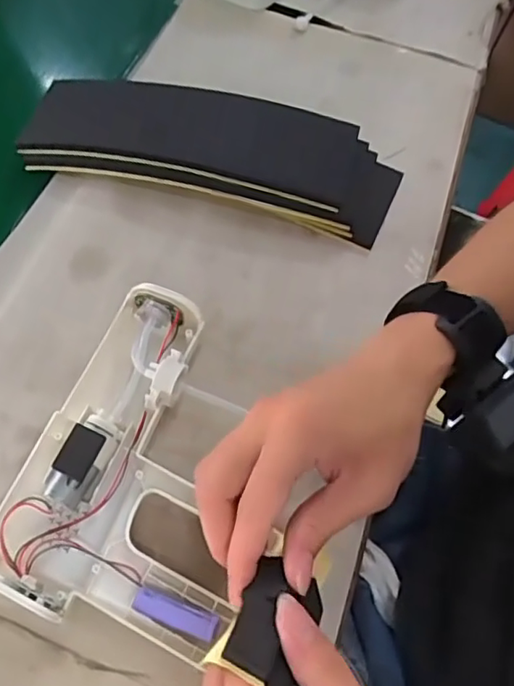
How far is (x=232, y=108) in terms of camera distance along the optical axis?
0.512 meters

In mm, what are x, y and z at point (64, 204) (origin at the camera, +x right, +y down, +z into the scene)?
(-169, -122, 483)

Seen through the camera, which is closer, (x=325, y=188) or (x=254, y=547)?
(x=254, y=547)

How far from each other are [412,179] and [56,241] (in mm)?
327

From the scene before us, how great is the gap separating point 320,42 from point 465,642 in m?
0.570

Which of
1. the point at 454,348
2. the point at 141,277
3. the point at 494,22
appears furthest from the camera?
the point at 494,22

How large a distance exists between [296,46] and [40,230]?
1.102ft

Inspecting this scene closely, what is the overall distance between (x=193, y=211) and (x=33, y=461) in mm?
244

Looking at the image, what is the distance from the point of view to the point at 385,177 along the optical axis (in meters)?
0.530

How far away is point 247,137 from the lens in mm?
522

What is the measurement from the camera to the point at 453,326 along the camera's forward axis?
12.76 inches

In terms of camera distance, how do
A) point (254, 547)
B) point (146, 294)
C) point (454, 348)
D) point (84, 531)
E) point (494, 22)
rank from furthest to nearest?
point (494, 22) > point (146, 294) > point (84, 531) > point (454, 348) > point (254, 547)

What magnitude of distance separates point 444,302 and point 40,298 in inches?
11.92

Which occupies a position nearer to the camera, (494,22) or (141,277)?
(141,277)

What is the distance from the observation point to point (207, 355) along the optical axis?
42.8 cm

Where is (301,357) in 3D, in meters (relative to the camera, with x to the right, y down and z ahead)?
(0.033, 0.010, 0.446)

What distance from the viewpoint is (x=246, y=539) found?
0.885ft

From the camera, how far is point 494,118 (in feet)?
5.115

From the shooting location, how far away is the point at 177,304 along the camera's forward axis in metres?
0.404

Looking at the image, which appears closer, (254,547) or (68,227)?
(254,547)

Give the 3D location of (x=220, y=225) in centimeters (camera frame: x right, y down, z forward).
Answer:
(-3.2, -10.3, 49.2)

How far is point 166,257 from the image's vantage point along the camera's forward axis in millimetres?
466

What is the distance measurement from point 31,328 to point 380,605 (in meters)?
0.339
